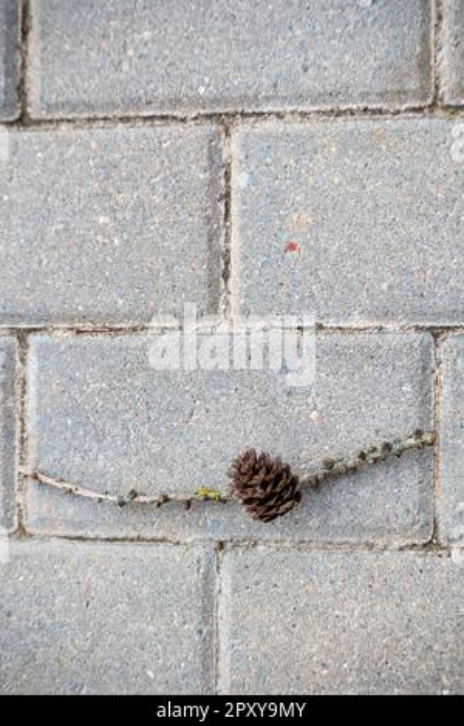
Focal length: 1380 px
[request] From this photo, how wide is the pine cone at [263, 485] in cm?
[reply] I'd estimate 2.8 centimetres.
[request] Quick question, how long is the rectangular gray brick at [214, 427] in cm?
[reply] Roughly 19.7 centimetres.
[request] Report the longest visible dimension of the thin branch. (in cm)
[reply] 20.0 centimetres or so.
